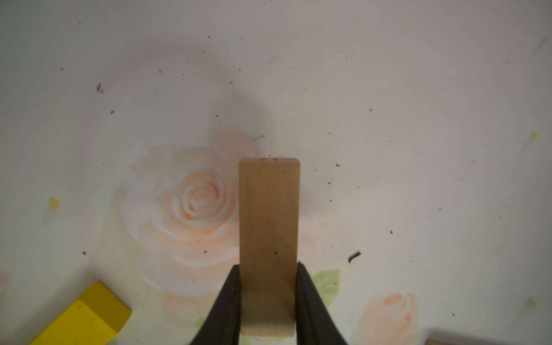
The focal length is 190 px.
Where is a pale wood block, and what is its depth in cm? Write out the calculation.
Location: (269, 176)
Edges: (239, 247), (297, 247)
Size in the image = 297 - 239 = 58 px
Actual size ≈ 2.5 cm
Distance = focal length × actual size / size in the image = 190 × 2.5 / 58 = 8.2 cm
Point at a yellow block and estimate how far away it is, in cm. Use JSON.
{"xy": [89, 324], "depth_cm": 11.3}
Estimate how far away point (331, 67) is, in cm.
11.6
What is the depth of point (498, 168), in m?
0.127
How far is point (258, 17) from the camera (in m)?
0.111
